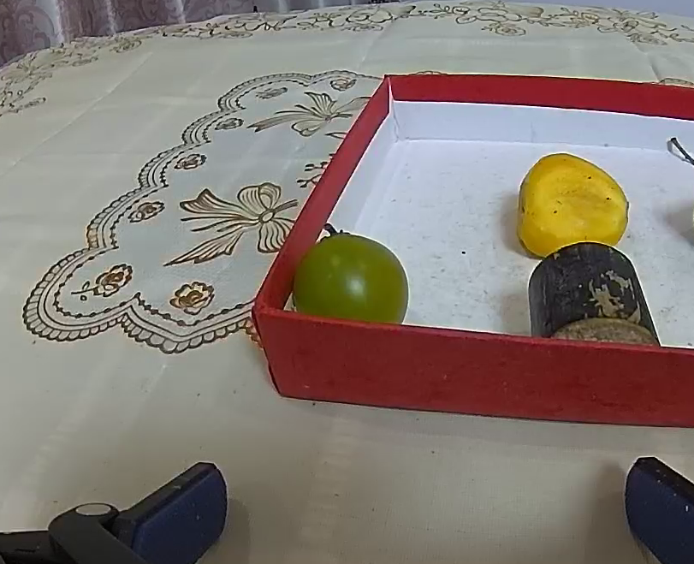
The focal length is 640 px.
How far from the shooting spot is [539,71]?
407 mm

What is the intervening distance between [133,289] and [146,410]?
0.230 feet

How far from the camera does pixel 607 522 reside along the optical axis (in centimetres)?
13.9

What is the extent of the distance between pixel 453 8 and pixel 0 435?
0.526m

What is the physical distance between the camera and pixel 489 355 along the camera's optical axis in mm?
154

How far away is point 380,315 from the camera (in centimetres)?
18.4

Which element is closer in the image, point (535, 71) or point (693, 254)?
point (693, 254)

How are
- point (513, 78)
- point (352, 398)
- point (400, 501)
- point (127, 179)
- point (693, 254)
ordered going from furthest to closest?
point (127, 179) → point (513, 78) → point (693, 254) → point (352, 398) → point (400, 501)

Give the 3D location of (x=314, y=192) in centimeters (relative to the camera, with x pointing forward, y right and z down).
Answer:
(22.0, -1.1, -3.1)

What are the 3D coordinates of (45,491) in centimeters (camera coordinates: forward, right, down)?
(16.7, -9.0, 6.0)

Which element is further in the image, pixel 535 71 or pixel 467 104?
pixel 535 71

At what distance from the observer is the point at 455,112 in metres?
0.309

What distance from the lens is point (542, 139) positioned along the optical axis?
30.2cm

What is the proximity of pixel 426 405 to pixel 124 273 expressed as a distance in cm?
14.7

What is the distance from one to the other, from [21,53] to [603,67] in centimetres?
78.3

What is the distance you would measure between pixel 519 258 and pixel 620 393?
0.084m

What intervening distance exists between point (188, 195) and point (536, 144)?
0.171m

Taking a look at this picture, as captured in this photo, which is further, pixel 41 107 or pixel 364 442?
pixel 41 107

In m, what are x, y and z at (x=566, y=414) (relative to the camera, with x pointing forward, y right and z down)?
(0.161, 0.058, 0.035)

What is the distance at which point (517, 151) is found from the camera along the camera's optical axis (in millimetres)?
297

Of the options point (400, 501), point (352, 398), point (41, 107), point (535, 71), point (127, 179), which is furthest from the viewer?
point (41, 107)

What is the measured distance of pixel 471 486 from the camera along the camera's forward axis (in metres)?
0.154

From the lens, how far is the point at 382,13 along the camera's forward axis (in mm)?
564
